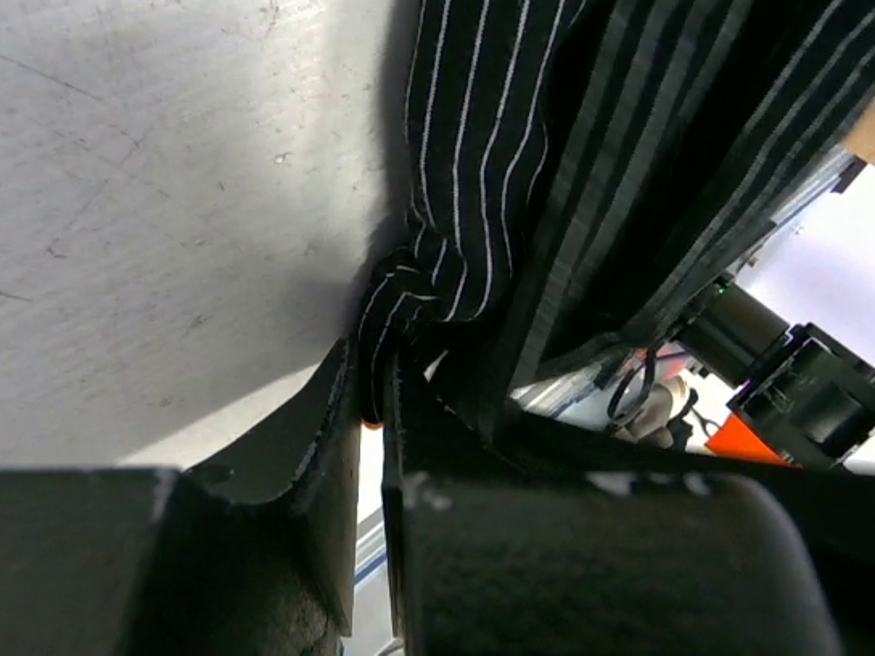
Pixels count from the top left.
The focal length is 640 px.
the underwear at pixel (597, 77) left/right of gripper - Right
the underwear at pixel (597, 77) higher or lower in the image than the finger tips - Higher
